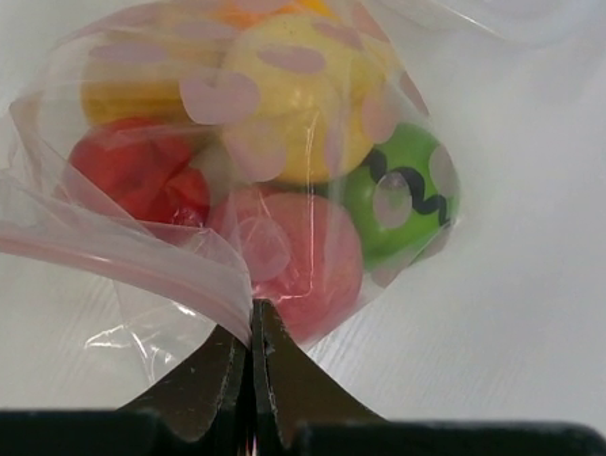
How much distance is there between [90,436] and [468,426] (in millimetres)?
24

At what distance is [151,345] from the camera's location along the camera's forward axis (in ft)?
1.06

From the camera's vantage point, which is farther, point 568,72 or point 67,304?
point 568,72

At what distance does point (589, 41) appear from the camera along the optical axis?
364mm

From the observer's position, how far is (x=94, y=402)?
318mm

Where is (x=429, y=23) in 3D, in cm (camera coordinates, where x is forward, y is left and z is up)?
(34.2, -7.9, 12.9)

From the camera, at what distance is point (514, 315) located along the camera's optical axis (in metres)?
0.36

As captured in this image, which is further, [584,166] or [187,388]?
[584,166]

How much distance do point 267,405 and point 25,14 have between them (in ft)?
1.04

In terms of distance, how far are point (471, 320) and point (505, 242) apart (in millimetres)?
56

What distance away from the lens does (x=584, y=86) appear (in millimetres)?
364

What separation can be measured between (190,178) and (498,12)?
157 millimetres

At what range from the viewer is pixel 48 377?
12.33 inches

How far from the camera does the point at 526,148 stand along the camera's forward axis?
1.177ft

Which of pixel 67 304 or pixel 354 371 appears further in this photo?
pixel 354 371

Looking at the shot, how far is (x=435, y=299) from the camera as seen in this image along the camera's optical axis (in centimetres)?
35.2

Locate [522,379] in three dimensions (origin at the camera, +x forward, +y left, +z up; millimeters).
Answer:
(364, -147, -102)
